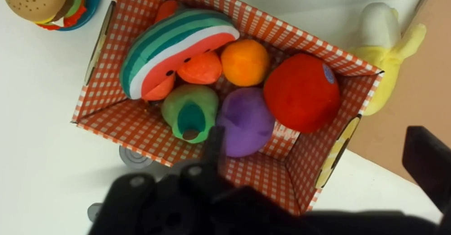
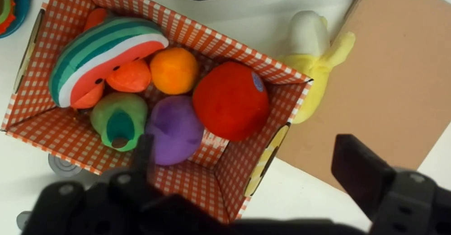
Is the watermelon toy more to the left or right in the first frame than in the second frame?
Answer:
right
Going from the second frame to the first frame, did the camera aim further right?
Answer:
no
